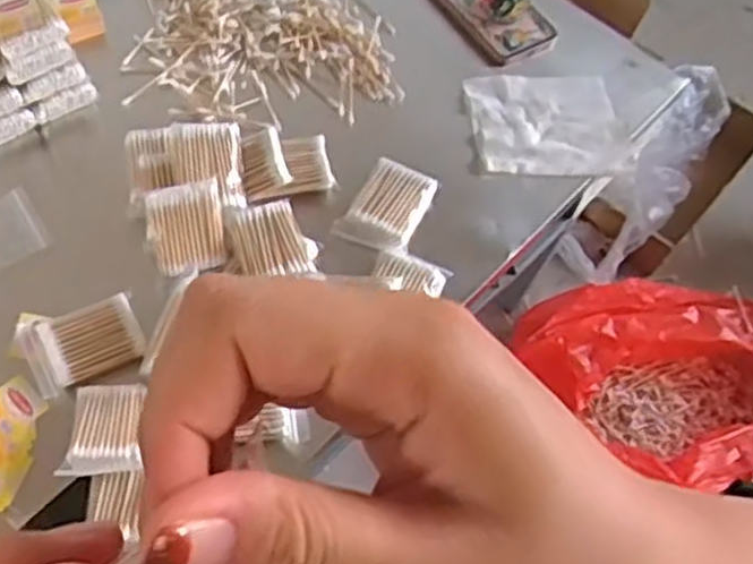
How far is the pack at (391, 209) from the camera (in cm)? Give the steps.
Endpoints: (409, 167), (364, 245)
Actual size ≈ 7.9 cm
Size in pixels = √((409 − 364)² + (245 − 167)²) = 90 px
Focal length ≈ 850 px
Depth = focal length × actual size / size in pixels = 850 × 7.9 / 90 = 74.6 cm
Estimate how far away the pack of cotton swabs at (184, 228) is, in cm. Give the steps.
Endpoints: (176, 185), (193, 272)
Actual size ≈ 7.2 cm
Size in pixels = √((193 − 176)² + (272 − 185)²) = 89 px
Depth = focal length × actual size / size in pixels = 850 × 7.2 / 89 = 68.8 cm
